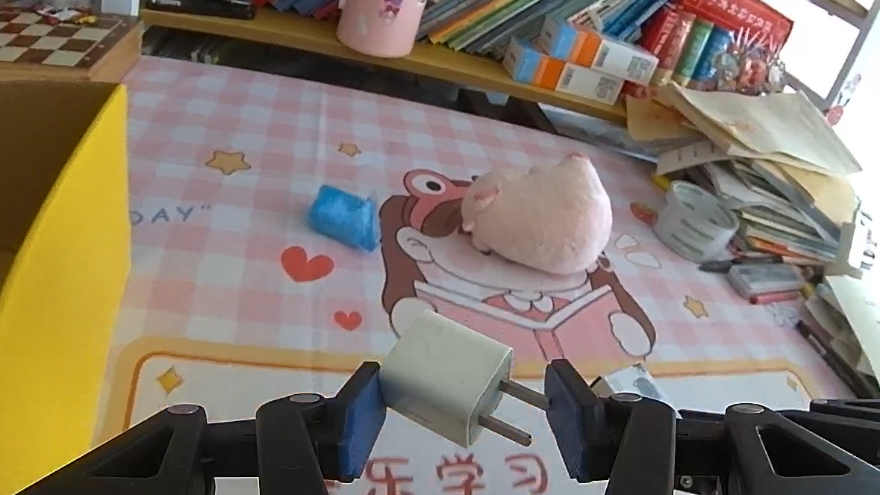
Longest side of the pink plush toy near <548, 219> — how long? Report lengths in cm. 10.2 cm
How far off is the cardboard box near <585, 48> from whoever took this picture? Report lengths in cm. 62.6 cm
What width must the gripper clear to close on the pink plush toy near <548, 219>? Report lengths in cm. 7.3 cm
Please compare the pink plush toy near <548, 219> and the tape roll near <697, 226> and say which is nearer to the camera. The pink plush toy
